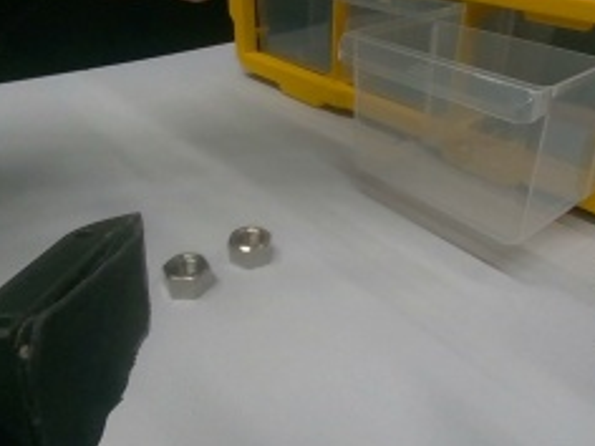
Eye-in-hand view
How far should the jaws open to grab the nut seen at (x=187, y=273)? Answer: 2 cm
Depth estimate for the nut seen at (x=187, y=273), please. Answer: 27 cm
